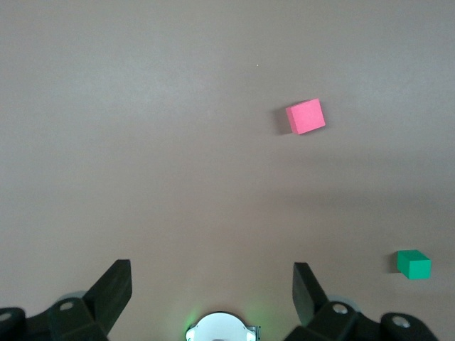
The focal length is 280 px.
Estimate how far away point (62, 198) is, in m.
0.682
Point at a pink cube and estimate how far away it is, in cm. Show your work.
Position in the image: (306, 116)
Edge pixels: (301, 103), (310, 130)
Apparent size = √((310 - 301)² + (130 - 103)²) = 28 px
Actual size ≈ 5.9 cm
Depth = focal length · actual size / apparent size = 280 · 5.9 / 28 = 59.0 cm
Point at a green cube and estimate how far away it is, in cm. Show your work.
Position in the image: (414, 264)
Edge pixels: (414, 250), (414, 279)
Apparent size = 279 - 250 = 29 px
Actual size ≈ 7.0 cm
Depth = focal length · actual size / apparent size = 280 · 7.0 / 29 = 67.6 cm
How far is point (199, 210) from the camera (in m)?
0.680
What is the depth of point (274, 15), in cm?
58.7
